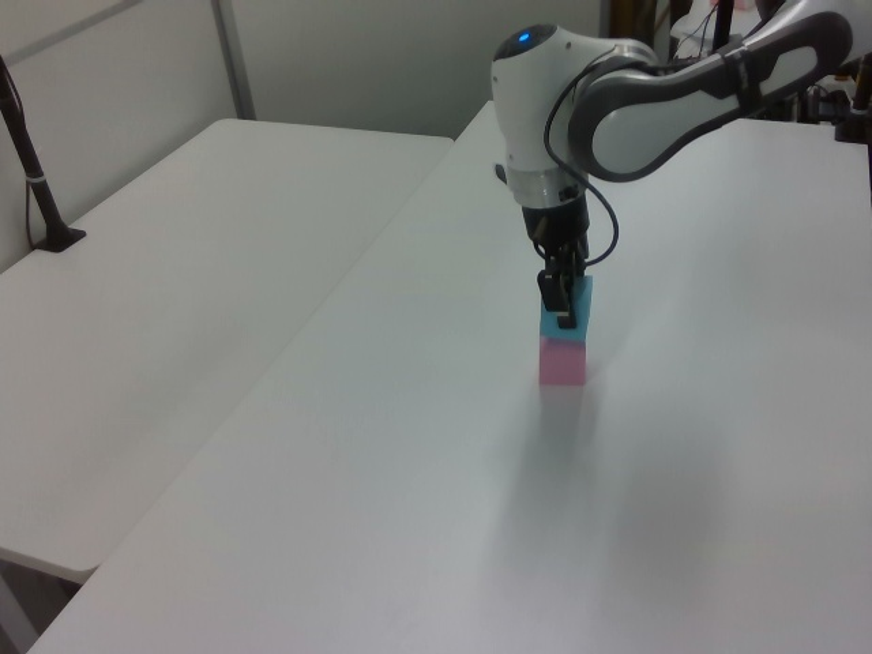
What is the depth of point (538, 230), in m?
0.957
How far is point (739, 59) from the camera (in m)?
0.744
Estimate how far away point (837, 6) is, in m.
0.735
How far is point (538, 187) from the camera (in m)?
0.910
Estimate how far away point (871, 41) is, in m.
0.762
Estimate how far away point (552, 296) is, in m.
0.975
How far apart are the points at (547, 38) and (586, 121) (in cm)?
11.1
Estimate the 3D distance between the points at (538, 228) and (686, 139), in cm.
21.7
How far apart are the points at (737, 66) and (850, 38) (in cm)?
10.5
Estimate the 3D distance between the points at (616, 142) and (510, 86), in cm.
14.0
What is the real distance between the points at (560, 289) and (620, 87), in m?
0.265
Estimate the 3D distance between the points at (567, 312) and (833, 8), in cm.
42.8
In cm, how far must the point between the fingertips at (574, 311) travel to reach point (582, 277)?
4.5
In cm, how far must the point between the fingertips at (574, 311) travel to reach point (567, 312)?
5.2
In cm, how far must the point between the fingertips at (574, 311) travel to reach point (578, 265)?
6.1
